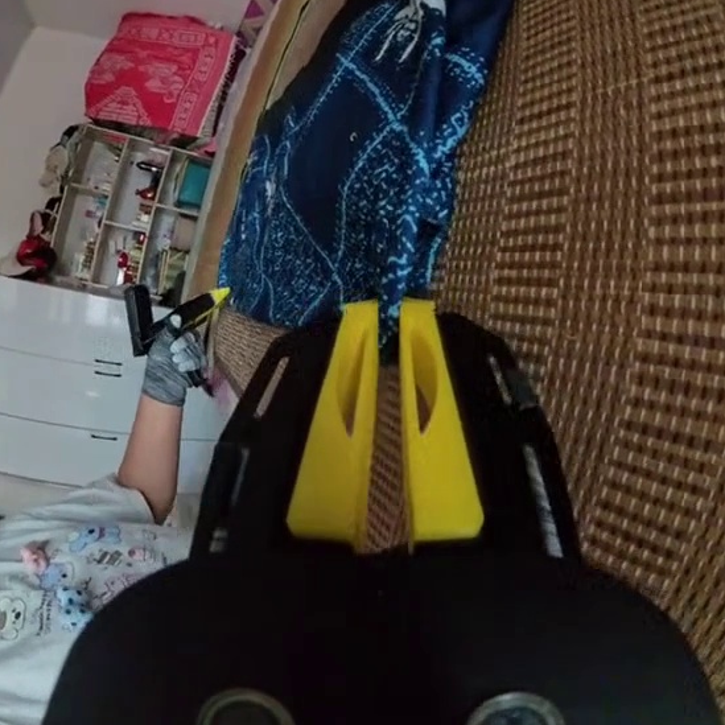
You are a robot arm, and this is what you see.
Prompt: the depth at point (119, 174) in feet? Tell me briefly.
Response: Depth: 8.2 feet.

Prompt: Would you say point (58, 342) sits under 11 feet away from the camera? (yes/no)
Response: yes

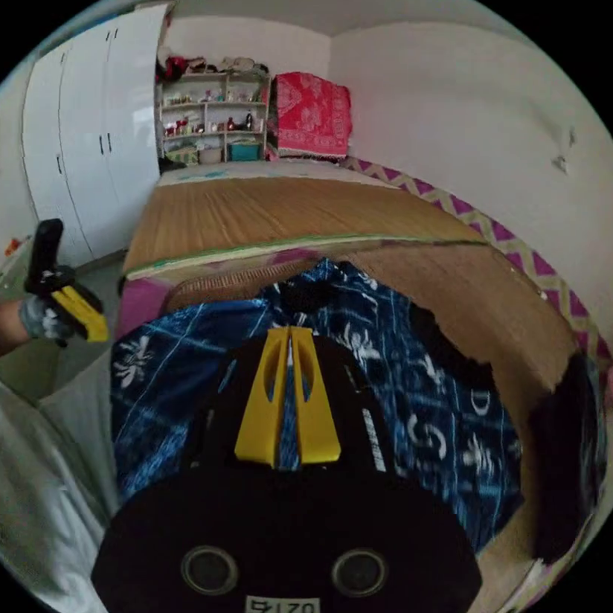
Prompt: the depth at point (364, 237) in feet? Tell me briefly.
Response: Depth: 2.3 feet.

Prompt: Would you say point (254, 166) sits under 3 feet away from the camera? (yes/no)
Response: no

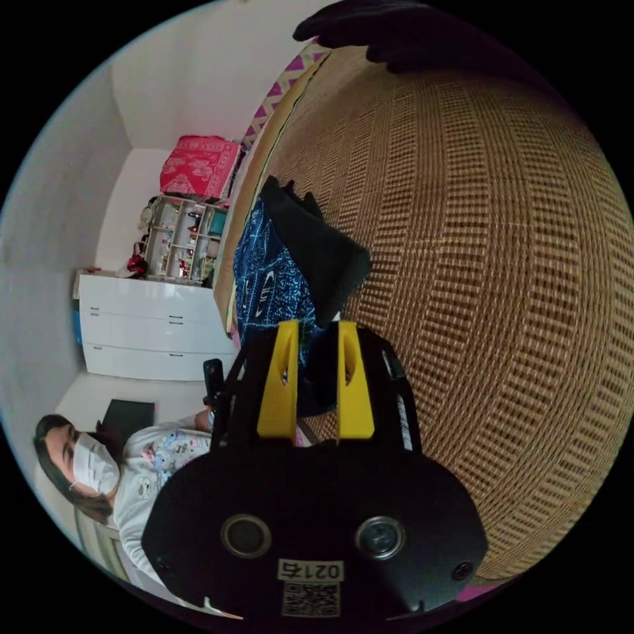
Prompt: the depth at point (465, 446) in feet? Tell me briefly.
Response: Depth: 0.3 feet.

Prompt: Would you say point (184, 378) sits under 4.7 feet away from the camera? (yes/no)
Response: no

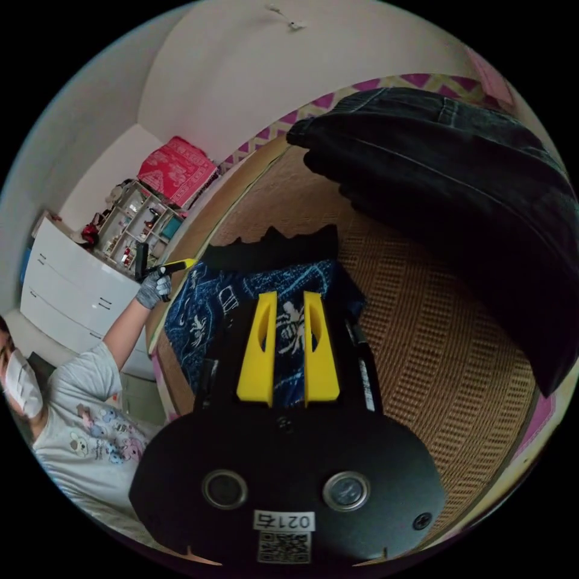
Prompt: the depth at point (154, 217) in feet? Tell me briefly.
Response: Depth: 7.1 feet.

Prompt: Would you say point (424, 280) sits under 0.4 feet away from the camera? (yes/no)
Response: no

